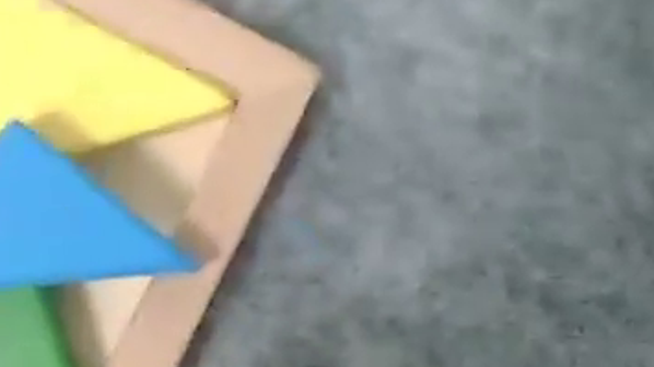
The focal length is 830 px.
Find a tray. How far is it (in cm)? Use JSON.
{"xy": [260, 106], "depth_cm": 13.3}
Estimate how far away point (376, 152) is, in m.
0.142
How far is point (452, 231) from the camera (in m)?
0.143
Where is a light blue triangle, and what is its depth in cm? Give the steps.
Location: (26, 224)
Edge pixels: (19, 124), (33, 285)
Size in the image = √((33 − 19)² + (285 − 124)²) = 162 px
Actual size ≈ 2.4 cm
Distance from the camera = focal length × actual size / size in the image = 830 × 2.4 / 162 = 12.3 cm
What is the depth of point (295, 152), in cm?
14.1
